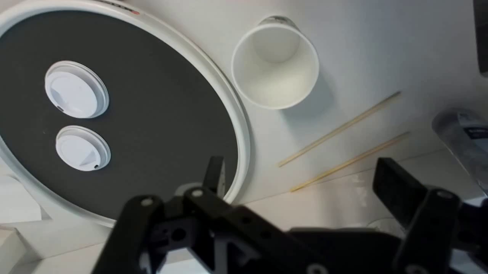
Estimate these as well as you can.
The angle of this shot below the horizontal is 55 deg.
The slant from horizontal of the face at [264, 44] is 8 deg.
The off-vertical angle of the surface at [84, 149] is 87 deg.
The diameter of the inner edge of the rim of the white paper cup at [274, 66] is 8.0 cm.
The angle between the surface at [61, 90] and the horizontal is 1 deg.
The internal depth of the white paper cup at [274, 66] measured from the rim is 10.3 cm.
